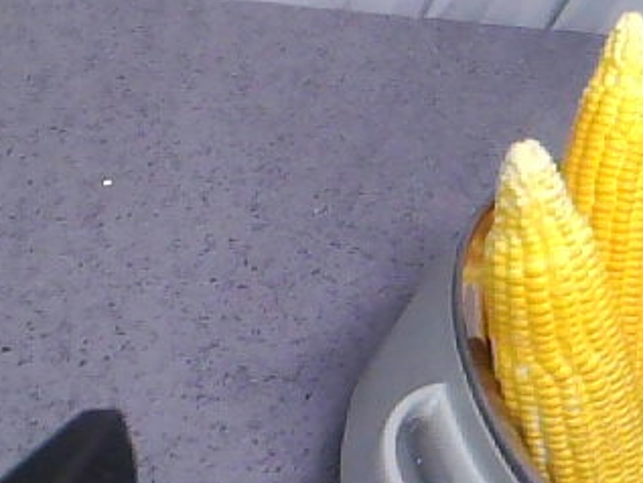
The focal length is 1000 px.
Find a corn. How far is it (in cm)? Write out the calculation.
Position in the image: (566, 374)
Edge pixels: (500, 381), (622, 346)
Apparent size = √((622 − 500)² + (381 − 346)²) = 127 px
Actual size ≈ 4.2 cm
Depth = focal length × actual size / apparent size = 1000 × 4.2 / 127 = 33.1 cm
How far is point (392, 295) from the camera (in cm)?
54.2
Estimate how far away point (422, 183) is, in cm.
62.5
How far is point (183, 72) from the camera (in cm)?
61.2
